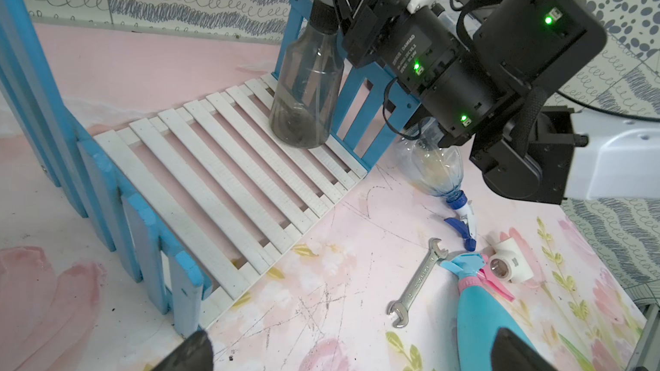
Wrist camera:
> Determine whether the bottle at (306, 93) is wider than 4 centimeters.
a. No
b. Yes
b
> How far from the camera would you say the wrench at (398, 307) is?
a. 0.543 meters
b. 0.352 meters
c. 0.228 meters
b
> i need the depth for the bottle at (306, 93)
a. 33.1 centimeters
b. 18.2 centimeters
a
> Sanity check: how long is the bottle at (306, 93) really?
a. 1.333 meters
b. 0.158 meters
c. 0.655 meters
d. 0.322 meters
b
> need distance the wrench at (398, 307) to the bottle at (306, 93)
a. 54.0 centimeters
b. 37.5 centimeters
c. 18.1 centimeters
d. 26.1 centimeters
d
